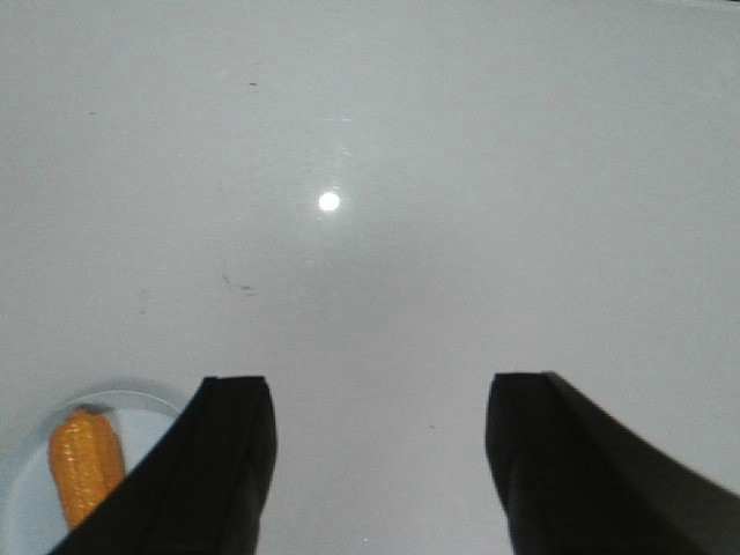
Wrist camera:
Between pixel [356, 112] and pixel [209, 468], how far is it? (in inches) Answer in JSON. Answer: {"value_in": 20.0}
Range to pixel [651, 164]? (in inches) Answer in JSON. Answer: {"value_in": 20.6}
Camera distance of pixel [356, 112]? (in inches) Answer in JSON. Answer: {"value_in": 22.0}
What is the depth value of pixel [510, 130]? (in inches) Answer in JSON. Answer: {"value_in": 21.4}
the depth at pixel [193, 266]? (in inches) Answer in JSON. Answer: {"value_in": 20.2}
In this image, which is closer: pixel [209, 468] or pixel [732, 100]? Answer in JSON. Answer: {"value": "pixel [209, 468]"}
